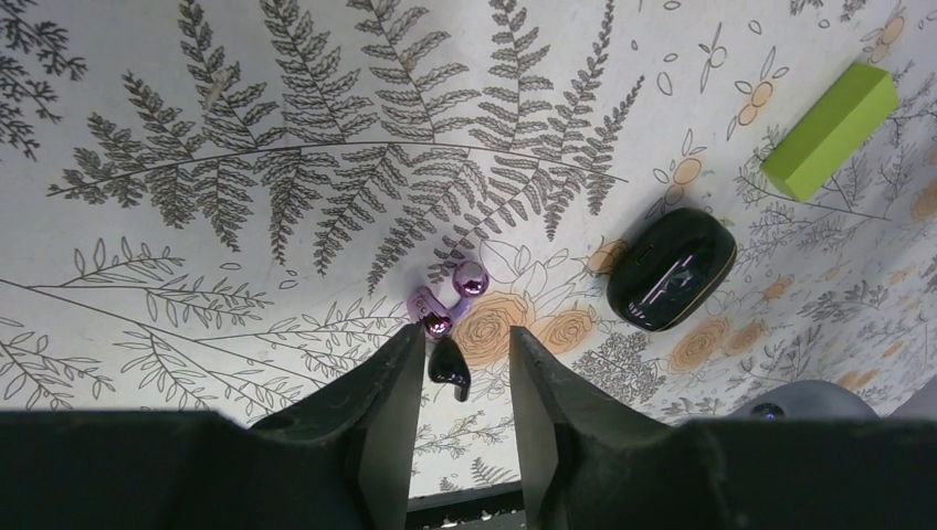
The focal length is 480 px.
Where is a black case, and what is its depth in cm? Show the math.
Position in the image: (674, 265)
Opposite edges: (624, 319), (716, 221)
Apparent span = √((716 - 624)² + (319 - 221)²) = 134 px
Physical span ≈ 5.1 cm
Depth = focal length · physical span / apparent span = 480 · 5.1 / 134 = 18.3 cm
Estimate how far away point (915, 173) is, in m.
0.250
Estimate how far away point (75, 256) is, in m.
0.114
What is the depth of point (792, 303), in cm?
28.4
